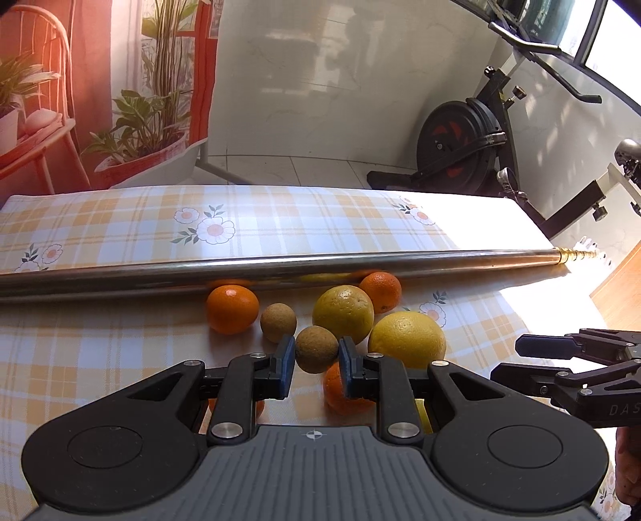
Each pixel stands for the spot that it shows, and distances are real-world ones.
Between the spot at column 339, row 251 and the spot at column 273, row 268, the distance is 91 millimeters.
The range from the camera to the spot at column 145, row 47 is 511 millimeters.
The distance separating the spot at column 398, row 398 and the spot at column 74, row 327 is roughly 239 millimeters.
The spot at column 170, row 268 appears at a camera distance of 209 millimeters.
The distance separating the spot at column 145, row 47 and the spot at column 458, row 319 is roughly 882 millimeters.
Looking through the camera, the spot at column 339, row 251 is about 303 millimeters away.
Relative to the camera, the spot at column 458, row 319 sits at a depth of 278 millimeters.
